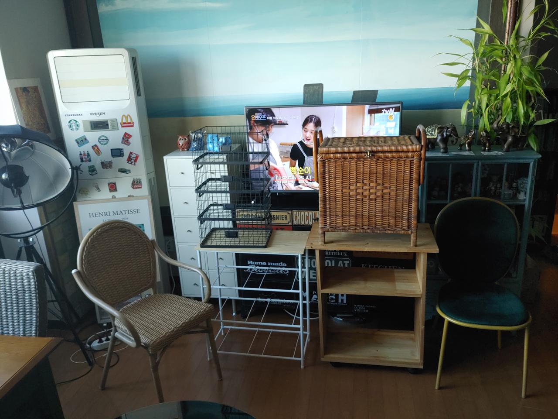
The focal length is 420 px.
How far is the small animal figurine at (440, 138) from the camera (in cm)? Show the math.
Edge pixels: (426, 137), (459, 137)
Physical size ≈ 19.4 cm
Size in the image = 459 - 426 = 33 px
Depth = focal length × physical size / size in the image = 420 × 19.4 / 33 = 246.9 cm
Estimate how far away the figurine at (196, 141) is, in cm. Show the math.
Edge pixels: (197, 130), (197, 151)
Physical size ≈ 14.2 cm
Size in the image = 151 - 130 = 21 px
Depth = focal length × physical size / size in the image = 420 × 14.2 / 21 = 284.0 cm
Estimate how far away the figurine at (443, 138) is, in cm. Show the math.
Edge pixels: (426, 137), (459, 137)
Physical size ≈ 19.5 cm
Size in the image = 459 - 426 = 33 px
Depth = focal length × physical size / size in the image = 420 × 19.5 / 33 = 248.2 cm
